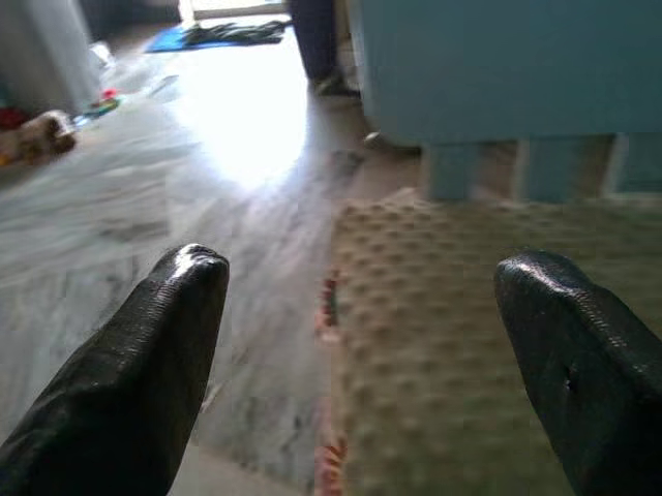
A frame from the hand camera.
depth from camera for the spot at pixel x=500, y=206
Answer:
380mm
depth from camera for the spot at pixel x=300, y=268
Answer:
927mm
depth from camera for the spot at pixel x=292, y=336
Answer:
809mm
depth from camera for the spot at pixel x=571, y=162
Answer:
389mm
